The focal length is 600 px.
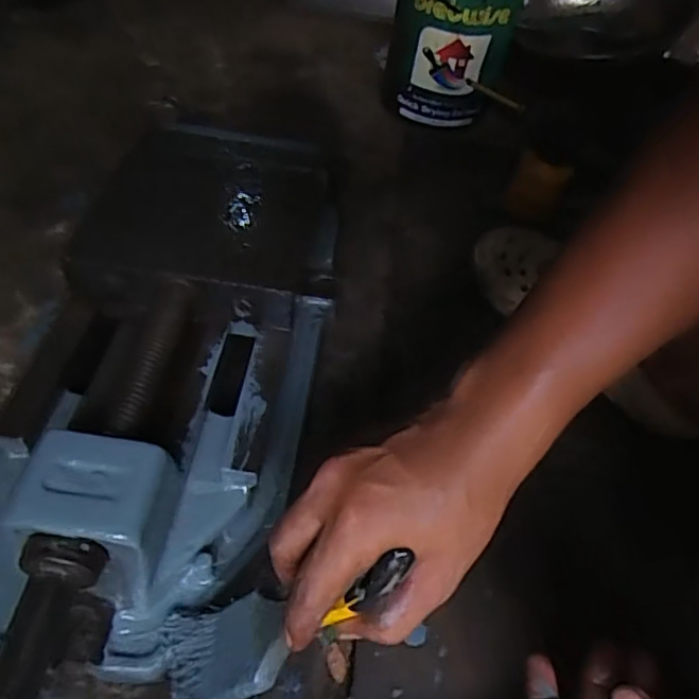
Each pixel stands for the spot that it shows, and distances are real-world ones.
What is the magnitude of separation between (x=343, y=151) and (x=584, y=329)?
0.598 metres

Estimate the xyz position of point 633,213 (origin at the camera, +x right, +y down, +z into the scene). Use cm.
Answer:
(12.9, -6.2, 26.9)

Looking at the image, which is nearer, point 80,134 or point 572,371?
point 572,371

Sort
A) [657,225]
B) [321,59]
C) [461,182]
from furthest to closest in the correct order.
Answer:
[321,59] > [461,182] > [657,225]

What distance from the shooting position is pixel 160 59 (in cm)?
95.4

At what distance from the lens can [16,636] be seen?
0.996 feet

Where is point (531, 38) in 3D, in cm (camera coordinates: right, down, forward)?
(25.2, -42.9, 79.3)

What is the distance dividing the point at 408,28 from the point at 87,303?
58.4 cm

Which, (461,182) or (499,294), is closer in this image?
(499,294)

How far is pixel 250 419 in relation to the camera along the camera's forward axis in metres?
0.425

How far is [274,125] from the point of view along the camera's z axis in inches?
33.35

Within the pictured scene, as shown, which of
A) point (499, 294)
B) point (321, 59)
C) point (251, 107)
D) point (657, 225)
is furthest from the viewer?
point (321, 59)

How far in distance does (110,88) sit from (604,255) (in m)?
0.862

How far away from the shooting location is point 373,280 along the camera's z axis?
2.077 feet

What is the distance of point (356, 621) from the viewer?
28.2cm

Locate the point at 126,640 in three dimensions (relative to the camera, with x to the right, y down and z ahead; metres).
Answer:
(-0.132, 0.170, 0.377)

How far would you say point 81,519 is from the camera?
32.4 cm

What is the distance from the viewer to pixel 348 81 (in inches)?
39.14

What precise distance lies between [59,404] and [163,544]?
0.136 metres

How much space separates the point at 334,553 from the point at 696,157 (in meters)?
0.230

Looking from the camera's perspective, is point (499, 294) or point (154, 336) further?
point (499, 294)

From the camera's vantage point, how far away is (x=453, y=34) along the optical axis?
0.748m

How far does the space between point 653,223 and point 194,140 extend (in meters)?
0.459
